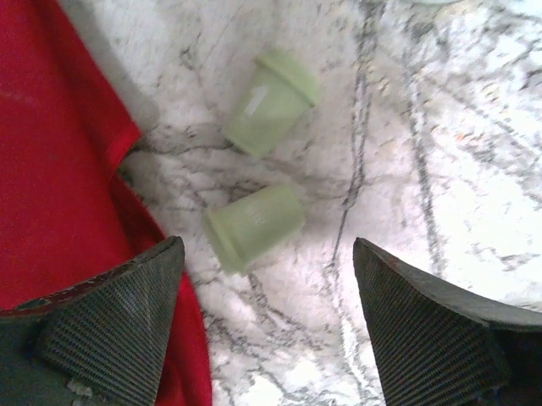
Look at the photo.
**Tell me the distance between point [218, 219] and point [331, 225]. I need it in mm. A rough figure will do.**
Around 62 millimeters, point to point.

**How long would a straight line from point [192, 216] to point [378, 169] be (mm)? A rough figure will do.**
Best guess: 100 millimeters.

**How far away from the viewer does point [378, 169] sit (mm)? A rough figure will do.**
About 172 millimeters from the camera.

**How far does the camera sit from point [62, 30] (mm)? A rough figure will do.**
About 154 millimeters.

